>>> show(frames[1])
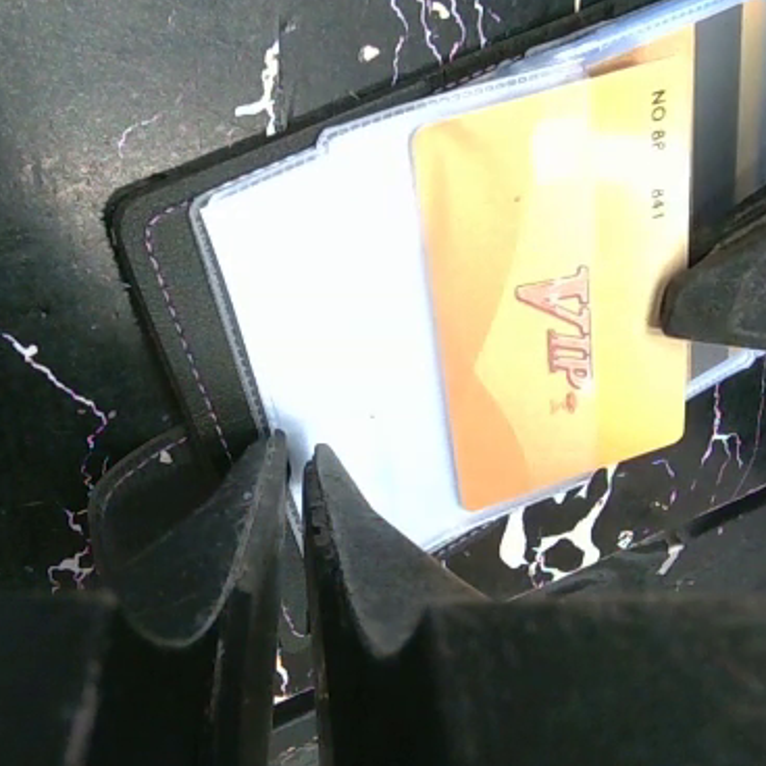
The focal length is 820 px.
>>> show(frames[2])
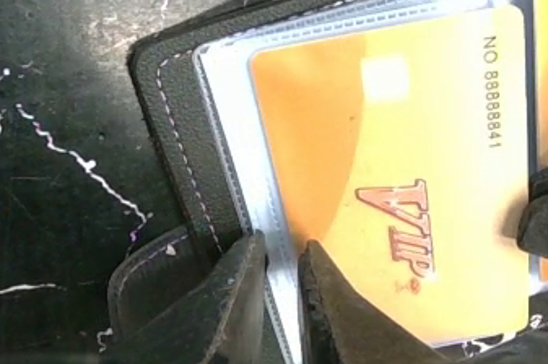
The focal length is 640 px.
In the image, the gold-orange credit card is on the right.
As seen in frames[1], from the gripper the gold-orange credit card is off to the right.
